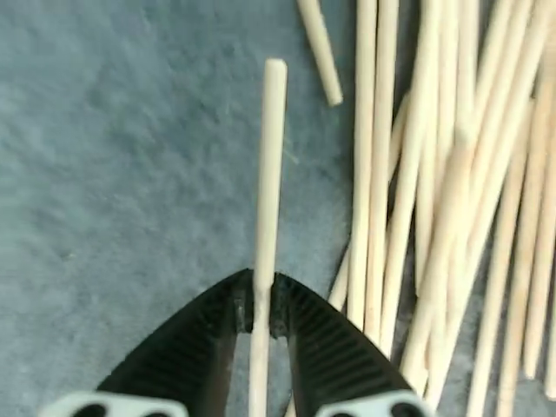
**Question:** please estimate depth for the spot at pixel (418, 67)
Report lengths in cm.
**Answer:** 12.2

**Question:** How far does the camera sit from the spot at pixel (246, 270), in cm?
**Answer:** 12.7

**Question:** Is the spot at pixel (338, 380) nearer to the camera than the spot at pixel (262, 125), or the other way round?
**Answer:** spot at pixel (338, 380)

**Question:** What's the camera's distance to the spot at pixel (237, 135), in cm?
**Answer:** 12.9

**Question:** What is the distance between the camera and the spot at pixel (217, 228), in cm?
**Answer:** 13.6

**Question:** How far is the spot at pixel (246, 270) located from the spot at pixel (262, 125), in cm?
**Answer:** 4.7

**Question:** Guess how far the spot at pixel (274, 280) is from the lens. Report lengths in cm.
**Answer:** 12.5

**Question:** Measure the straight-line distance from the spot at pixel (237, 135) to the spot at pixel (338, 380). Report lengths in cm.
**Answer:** 8.0

